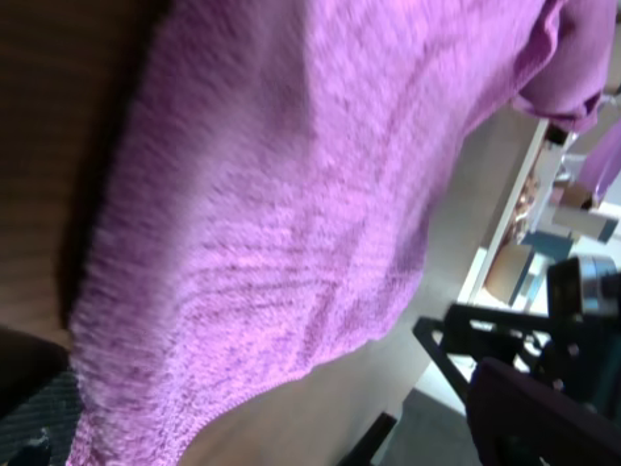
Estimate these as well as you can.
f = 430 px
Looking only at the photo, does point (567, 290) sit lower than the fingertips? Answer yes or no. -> No.
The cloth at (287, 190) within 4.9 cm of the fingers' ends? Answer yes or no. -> No.
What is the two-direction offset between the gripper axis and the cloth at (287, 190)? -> Right by 0.9 cm, up by 2.1 cm.
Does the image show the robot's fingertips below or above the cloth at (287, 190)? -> Below.
